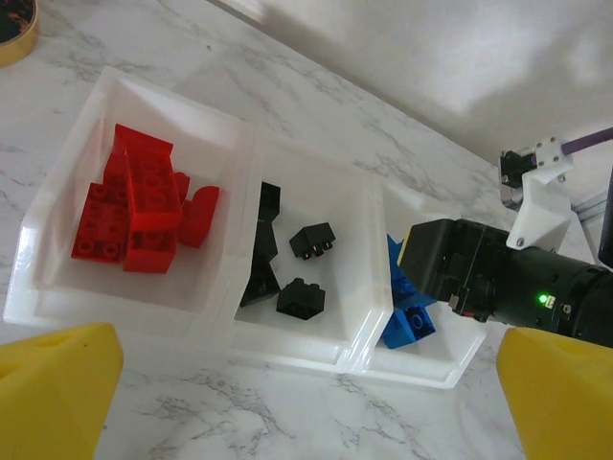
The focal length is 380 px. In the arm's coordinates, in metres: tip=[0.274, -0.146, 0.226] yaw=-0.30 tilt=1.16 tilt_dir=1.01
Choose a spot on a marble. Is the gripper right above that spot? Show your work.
Marble: at (182, 407)
Going straight down, the gripper lands at: (150, 418)
Gap right in the picture ≈ 0.020 m
Gap up in the picture ≈ 0.007 m
Picture right, in the arm's axes = (cos(yaw), sin(yaw)) = (cos(-0.30), sin(-0.30)) = (0.955, -0.296)
Picture up, in the arm's axes = (-sin(yaw), cos(yaw)) = (0.296, 0.955)
Move = gap right · picture right + gap up · picture up = 0.020 · (0.955, -0.296) + 0.007 · (0.296, 0.955) = (0.021, 0.001) m
Goal = tip + move = (0.274, -0.146) + (0.021, 0.001) = (0.295, -0.145) m
Length of the move = √(0.021² + 0.001²) = 0.021 m
Lined up (within 0.02 m)? 0.021 ≥ 0.02, so no
